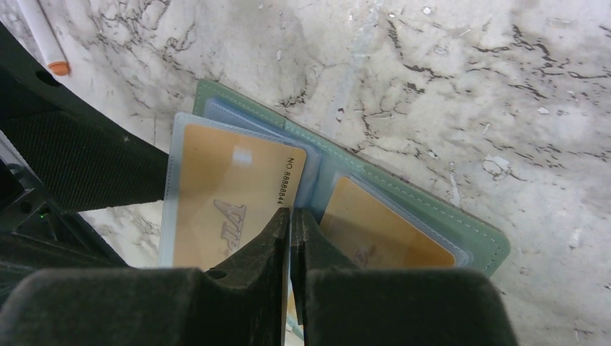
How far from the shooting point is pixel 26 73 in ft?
0.407

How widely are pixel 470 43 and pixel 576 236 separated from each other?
7.0 cm

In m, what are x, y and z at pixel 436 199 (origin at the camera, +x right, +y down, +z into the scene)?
(0.049, 0.009, 0.118)

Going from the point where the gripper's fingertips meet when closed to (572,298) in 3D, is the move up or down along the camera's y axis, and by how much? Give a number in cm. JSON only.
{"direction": "down", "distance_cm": 2.2}

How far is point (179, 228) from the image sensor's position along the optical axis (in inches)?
6.44

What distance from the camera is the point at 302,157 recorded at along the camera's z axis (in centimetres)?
13.9

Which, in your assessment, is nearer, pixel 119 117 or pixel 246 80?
pixel 246 80

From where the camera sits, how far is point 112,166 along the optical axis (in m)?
0.141

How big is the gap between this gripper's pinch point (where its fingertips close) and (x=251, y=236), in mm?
25

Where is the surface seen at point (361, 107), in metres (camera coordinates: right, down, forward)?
(0.021, -0.027, 0.125)

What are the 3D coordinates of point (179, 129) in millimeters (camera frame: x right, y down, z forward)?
(-58, -21, 141)

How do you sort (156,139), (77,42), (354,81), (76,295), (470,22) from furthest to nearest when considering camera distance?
(77,42) > (156,139) > (354,81) > (470,22) > (76,295)

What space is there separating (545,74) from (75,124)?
172 mm

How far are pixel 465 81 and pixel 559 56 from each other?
2.5 cm

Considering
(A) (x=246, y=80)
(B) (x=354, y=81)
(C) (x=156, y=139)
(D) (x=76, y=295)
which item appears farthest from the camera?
(C) (x=156, y=139)

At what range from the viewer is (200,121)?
14.2 cm

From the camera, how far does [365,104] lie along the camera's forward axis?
4.89 inches

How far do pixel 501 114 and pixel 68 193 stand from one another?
0.608 ft

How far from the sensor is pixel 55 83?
0.437 feet

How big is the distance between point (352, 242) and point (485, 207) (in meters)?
0.053

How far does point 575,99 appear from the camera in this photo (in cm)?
9.0

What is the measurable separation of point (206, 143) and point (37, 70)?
7.5 centimetres

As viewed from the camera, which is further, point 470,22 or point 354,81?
point 354,81

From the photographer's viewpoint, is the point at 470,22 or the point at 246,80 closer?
the point at 470,22

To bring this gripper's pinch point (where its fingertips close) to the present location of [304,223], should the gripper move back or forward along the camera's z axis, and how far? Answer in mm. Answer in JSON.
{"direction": "back", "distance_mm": 32}

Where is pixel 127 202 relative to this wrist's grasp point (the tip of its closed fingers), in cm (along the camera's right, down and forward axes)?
(-8.2, -0.5, 0.3)

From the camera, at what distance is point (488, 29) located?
0.318 ft
